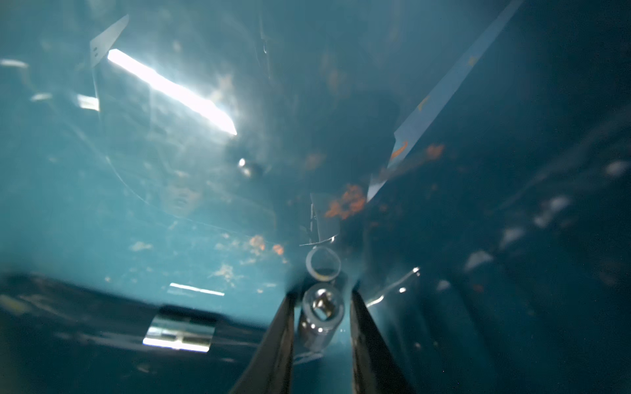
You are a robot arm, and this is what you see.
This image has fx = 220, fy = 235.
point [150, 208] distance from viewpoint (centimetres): 6.4
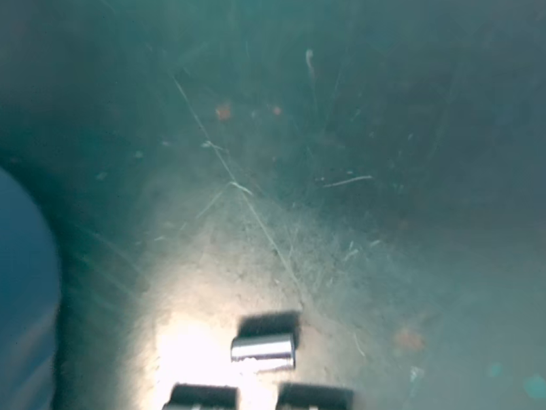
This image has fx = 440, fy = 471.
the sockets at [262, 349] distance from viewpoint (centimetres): 14.8
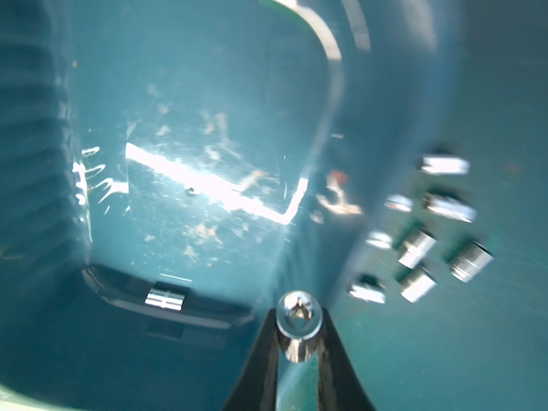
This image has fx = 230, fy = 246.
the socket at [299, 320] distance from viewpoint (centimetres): 8.5
